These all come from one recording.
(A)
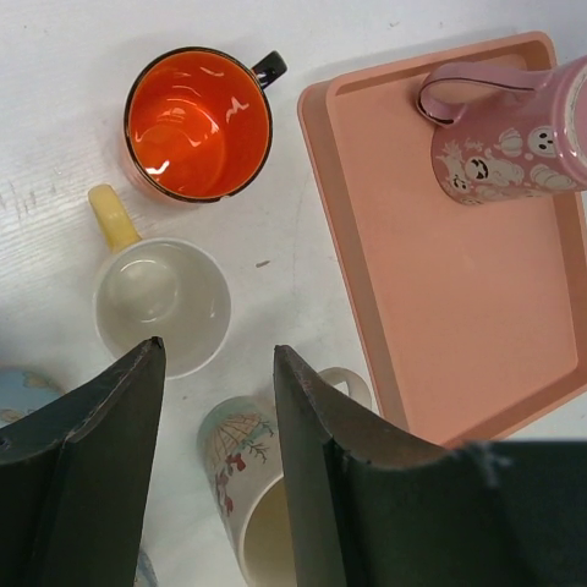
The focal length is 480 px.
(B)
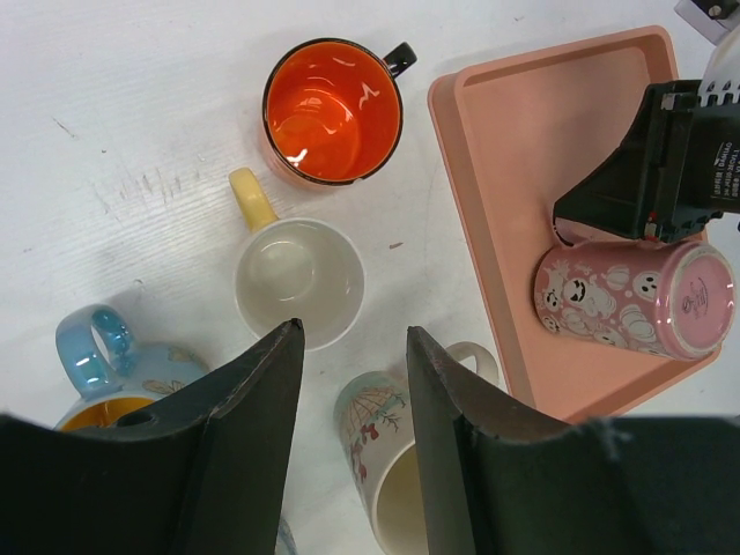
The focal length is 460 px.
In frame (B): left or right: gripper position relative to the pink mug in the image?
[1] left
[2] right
1
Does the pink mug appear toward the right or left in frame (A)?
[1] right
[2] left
1
